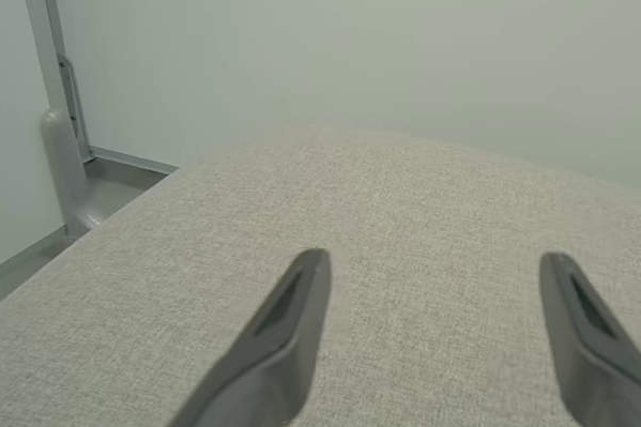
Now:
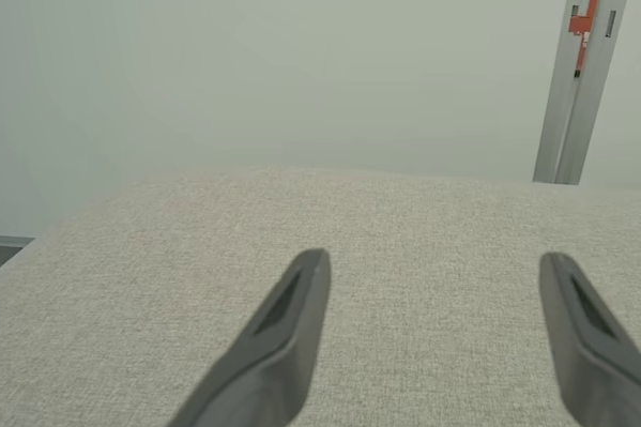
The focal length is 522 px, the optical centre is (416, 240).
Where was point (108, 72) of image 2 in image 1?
[248, 11]
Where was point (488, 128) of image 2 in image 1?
[617, 127]
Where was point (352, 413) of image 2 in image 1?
[496, 418]
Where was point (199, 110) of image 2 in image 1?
[327, 63]
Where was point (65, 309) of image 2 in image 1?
[212, 249]
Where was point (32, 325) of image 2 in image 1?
[181, 260]
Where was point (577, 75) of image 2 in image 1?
out of view
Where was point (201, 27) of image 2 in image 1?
out of view
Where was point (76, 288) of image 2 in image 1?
[222, 229]
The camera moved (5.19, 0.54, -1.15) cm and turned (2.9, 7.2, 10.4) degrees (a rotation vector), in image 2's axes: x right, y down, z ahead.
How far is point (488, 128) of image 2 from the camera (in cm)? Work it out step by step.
Match in image 1: (617, 127)
Lens distortion: small
With the camera's turn undone = (617, 127) rotated by (-2.9, -7.2, -10.4) degrees = (524, 131)
Shift in x = 524 - 488 = 36 px
Pixels from centre = 524 - 416 = 108 px
Depth = (focal length * move right - pixels from centre * move ahead) / shift = (522 * 5.19 - 108 * (-1.15)) / 36 = (2709.18 - (-124.2)) / 36 = 2833.38 / 36 = 78.7 cm
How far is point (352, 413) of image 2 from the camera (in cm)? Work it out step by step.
Match in image 1: (496, 418)
Lens distortion: small
With the camera's turn undone = (496, 418) rotated by (-2.9, -7.2, -10.4) degrees = (464, 433)
Shift in x = 464 - 352 = 112 px
Pixels from centre = 464 - 416 = 48 px
Depth = (focal length * move right - pixels from centre * move ahead) / shift = (522 * 5.19 - 48 * (-1.15)) / 112 = (2709.18 - (-55.2)) / 112 = 2764.38 / 112 = 24.7 cm
